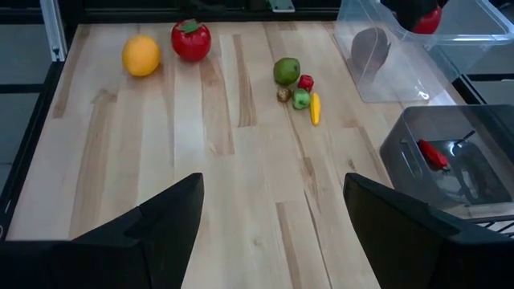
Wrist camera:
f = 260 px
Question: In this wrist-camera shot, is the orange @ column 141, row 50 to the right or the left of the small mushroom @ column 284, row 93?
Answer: left

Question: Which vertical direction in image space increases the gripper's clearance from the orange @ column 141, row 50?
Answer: down

